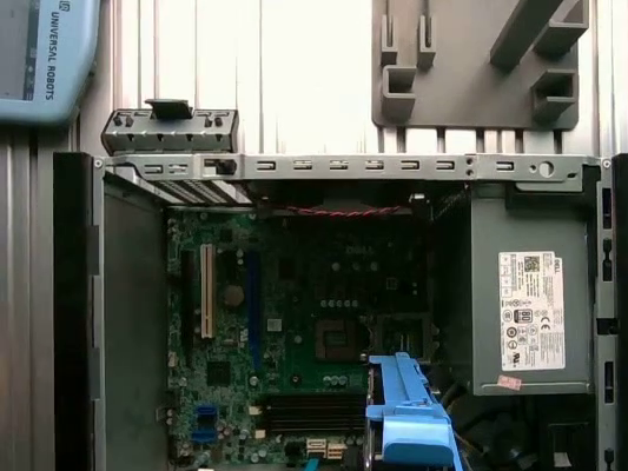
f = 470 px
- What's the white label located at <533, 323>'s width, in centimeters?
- 4.2 cm
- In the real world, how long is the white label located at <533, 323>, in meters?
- 0.077 m
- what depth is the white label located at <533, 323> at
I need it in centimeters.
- 30.6 cm
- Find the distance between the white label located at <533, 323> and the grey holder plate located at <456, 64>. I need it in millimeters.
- 291 mm
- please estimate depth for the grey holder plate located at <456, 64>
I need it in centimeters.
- 46.0 cm
